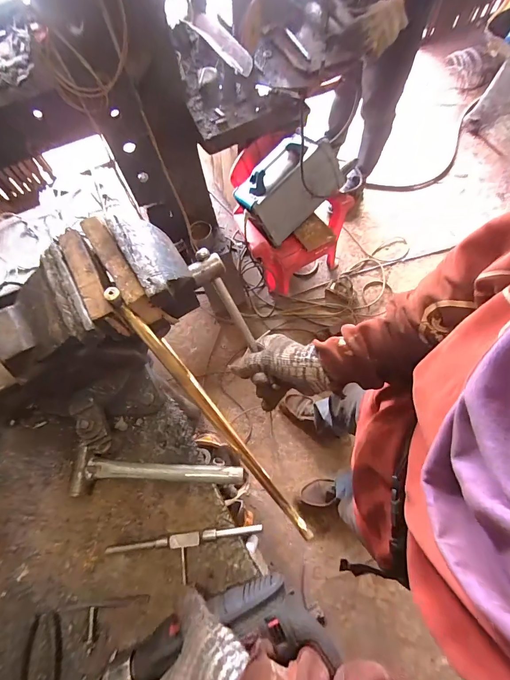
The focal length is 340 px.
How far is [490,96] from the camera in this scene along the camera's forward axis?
62.73 inches

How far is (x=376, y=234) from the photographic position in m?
1.62

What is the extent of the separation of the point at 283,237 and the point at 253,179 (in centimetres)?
23.7

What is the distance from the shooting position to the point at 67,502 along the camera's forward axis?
1.611ft

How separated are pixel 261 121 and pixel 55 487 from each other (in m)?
0.96

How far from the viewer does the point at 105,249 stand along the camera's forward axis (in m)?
0.39

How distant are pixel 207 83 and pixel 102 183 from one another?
57.6cm

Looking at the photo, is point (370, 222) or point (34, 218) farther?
point (370, 222)

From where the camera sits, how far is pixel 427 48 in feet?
5.95

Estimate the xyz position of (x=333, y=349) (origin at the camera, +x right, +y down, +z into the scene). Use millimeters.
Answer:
(103, 13, 454)

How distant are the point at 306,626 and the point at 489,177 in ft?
6.35

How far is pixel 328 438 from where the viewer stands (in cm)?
130.3

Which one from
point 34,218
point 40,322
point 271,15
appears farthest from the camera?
point 34,218

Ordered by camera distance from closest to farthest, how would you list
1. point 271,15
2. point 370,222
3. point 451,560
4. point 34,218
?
point 451,560 < point 271,15 < point 34,218 < point 370,222

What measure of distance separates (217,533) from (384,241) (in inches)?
58.65

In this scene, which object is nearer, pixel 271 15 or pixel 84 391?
pixel 84 391

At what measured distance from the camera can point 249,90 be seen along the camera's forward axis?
2.976ft

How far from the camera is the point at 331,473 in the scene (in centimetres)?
128.8

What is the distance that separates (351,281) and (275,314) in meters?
0.37

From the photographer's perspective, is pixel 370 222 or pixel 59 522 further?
pixel 370 222

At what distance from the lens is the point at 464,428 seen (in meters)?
0.24

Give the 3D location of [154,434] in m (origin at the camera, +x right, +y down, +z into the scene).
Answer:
(-0.152, 0.142, 0.519)

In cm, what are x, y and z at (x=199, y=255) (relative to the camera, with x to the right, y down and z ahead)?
(-8.0, -12.2, 49.7)
